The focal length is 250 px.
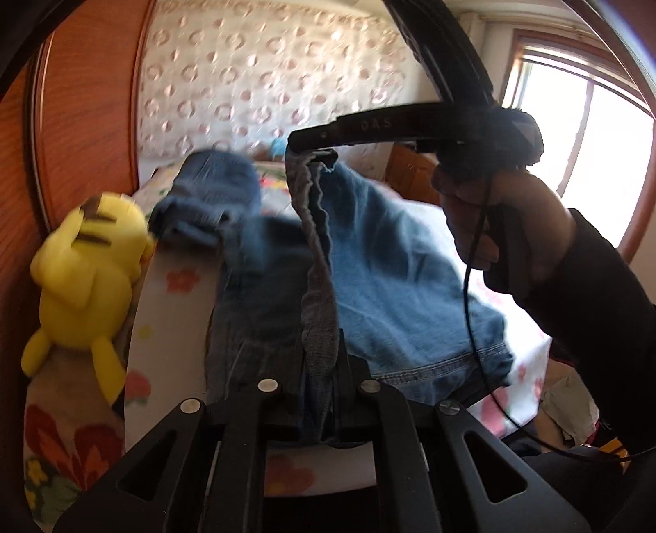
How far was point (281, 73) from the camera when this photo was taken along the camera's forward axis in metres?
1.403

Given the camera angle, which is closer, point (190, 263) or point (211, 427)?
point (211, 427)

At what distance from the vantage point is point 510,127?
0.091 meters

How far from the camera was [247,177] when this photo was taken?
383 millimetres

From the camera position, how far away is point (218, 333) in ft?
0.557

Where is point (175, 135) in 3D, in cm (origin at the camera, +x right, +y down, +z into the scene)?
(-110.3, -107.0, 145.8)

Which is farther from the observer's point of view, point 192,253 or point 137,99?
point 137,99

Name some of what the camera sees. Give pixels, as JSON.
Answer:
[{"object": "jeans", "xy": [394, 267]}]

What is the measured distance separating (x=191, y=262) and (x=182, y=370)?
0.139m

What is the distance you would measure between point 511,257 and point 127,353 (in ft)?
1.799

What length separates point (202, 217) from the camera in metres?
0.255

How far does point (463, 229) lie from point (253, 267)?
16.4 centimetres

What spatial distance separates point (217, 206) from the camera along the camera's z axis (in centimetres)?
30.0

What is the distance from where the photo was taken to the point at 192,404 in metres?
0.063

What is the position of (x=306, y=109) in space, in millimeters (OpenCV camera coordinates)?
(-119, -1299, 1657)

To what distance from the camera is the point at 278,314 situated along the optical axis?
0.579ft

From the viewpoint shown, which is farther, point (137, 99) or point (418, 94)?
point (418, 94)

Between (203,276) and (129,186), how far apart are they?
101.6cm
